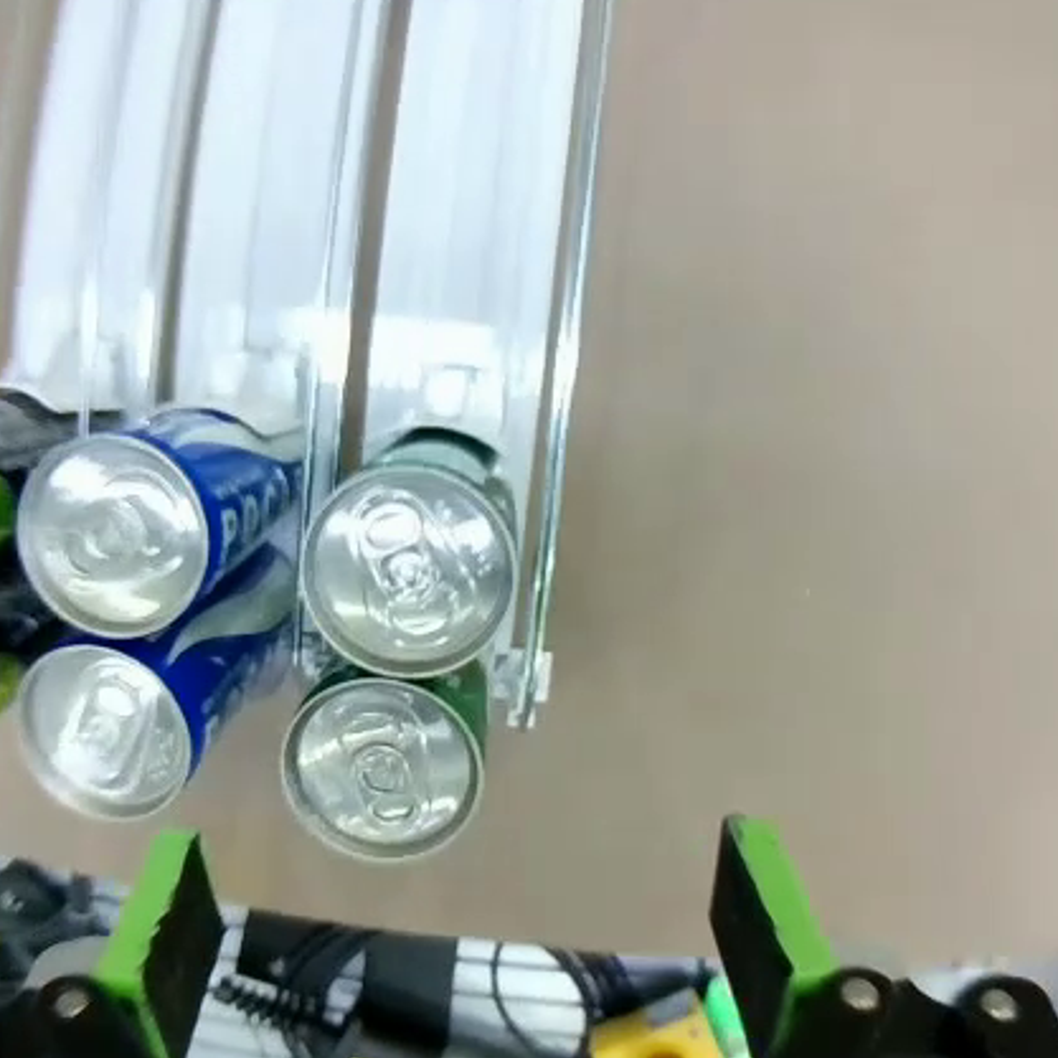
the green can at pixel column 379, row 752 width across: 5.0cm
